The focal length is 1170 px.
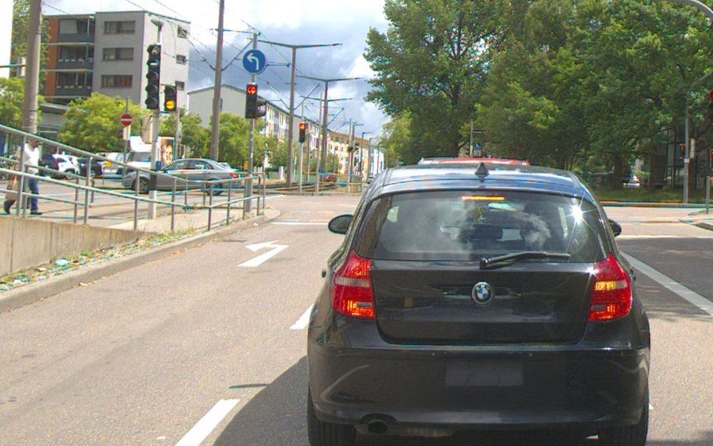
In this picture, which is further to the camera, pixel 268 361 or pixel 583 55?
pixel 583 55

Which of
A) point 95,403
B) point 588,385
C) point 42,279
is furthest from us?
point 42,279

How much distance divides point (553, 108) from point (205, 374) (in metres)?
56.5

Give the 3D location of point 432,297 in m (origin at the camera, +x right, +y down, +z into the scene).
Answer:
(0.35, 0.33, 5.37)

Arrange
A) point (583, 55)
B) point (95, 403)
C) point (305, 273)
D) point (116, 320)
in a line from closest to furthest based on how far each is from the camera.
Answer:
point (95, 403), point (116, 320), point (305, 273), point (583, 55)

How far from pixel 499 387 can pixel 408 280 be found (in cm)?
63

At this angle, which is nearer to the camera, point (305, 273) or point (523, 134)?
point (305, 273)

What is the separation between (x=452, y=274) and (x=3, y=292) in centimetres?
743

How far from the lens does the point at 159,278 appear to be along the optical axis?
562 inches

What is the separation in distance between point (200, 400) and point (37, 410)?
93cm

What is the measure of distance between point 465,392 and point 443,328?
0.30m

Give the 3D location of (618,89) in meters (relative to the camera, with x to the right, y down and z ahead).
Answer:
(12.50, -6.09, 54.75)

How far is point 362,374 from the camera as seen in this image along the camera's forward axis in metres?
5.38

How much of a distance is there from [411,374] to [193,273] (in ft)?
32.3

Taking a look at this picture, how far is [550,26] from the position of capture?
226 ft

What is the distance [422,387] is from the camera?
5.28 meters

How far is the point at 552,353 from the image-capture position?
5.28 meters

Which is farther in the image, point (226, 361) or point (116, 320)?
point (116, 320)

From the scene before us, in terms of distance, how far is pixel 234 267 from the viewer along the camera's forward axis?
15.8 meters

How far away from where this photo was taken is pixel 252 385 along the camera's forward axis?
7730 millimetres

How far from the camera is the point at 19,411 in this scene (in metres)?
7.11

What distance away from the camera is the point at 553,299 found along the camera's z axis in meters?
5.31

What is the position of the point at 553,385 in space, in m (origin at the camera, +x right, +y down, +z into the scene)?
(0.88, 0.69, 5.21)
